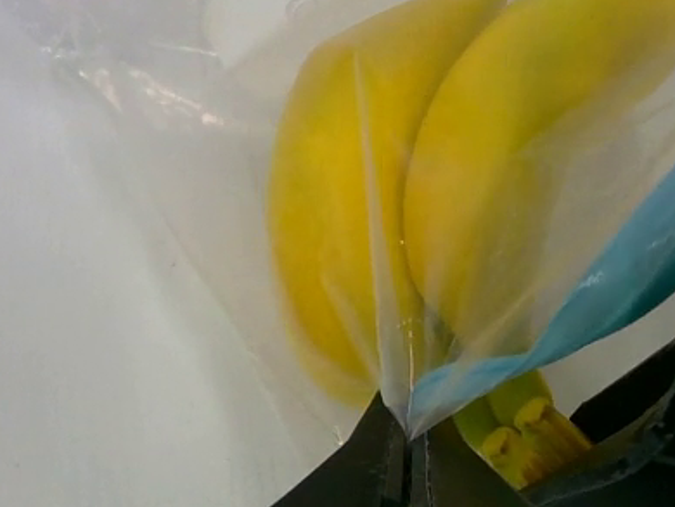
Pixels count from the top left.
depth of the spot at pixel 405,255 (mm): 151
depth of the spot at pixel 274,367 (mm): 232
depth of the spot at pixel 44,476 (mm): 218
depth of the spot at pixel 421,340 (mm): 142
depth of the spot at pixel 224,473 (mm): 219
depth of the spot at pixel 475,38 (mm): 169
